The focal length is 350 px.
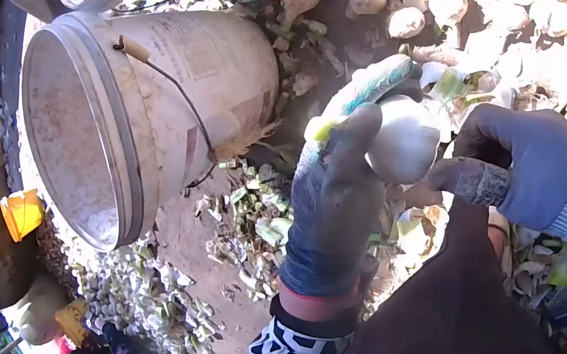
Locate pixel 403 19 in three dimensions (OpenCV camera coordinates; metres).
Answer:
(0.148, -0.213, 0.411)

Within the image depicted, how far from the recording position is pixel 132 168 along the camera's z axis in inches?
13.73

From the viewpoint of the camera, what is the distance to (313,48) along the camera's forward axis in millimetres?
539

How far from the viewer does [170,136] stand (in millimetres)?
400

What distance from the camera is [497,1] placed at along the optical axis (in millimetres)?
365

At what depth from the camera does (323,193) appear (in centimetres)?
21.6

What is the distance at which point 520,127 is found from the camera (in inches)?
6.87

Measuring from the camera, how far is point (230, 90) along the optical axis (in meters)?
0.484

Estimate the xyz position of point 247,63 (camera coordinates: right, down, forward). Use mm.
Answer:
(-61, -171, 513)

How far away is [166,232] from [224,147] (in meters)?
0.586

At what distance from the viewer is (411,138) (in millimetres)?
222

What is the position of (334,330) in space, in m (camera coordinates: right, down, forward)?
(0.038, 0.133, 0.281)

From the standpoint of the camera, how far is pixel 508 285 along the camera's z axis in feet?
1.484
